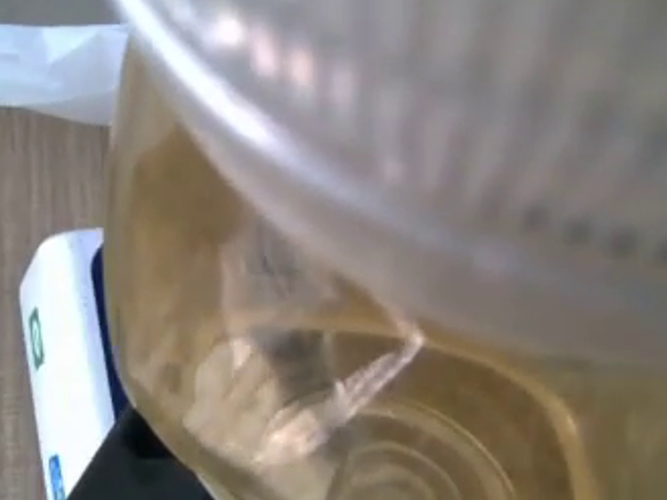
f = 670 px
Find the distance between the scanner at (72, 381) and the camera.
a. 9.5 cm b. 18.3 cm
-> b
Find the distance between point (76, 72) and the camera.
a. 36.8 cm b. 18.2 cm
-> b
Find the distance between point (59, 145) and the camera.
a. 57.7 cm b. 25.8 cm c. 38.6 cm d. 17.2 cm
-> b
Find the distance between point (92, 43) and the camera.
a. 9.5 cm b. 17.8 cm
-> b
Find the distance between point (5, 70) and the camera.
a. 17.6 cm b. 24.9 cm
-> a
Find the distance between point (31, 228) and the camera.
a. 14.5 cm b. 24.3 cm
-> b
